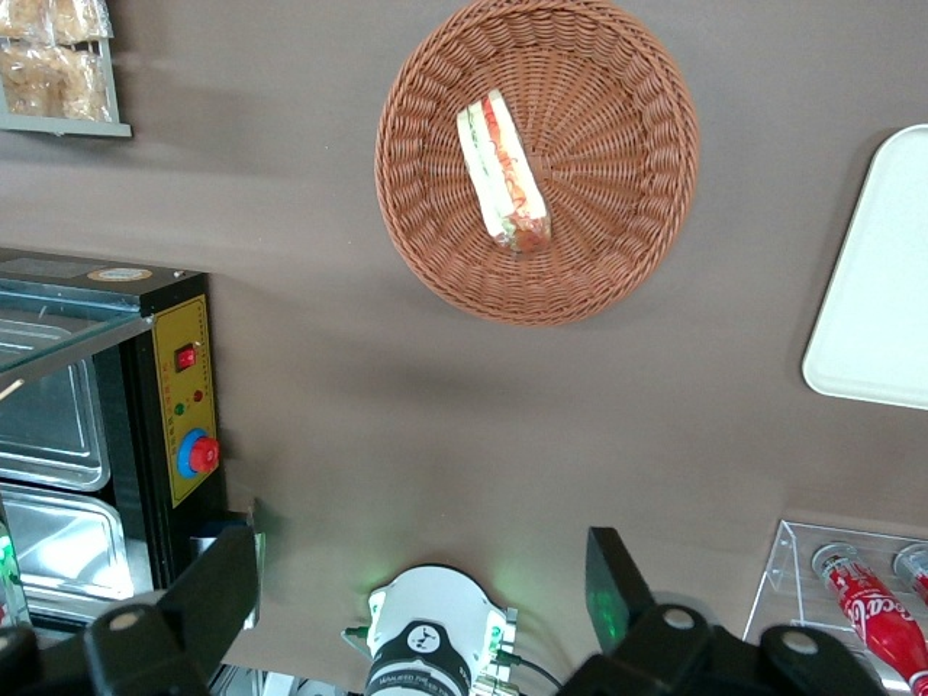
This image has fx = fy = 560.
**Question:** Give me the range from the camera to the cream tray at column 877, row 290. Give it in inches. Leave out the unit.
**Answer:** 21.9

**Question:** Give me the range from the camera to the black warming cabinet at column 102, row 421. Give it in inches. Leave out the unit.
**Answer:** 23.4

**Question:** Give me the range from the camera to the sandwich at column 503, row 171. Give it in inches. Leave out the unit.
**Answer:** 18.8

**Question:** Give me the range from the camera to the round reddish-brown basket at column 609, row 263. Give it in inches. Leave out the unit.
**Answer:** 21.9

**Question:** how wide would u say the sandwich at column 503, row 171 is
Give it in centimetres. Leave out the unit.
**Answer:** 5.1

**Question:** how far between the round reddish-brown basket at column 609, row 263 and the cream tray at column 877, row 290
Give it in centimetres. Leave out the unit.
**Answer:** 26.9

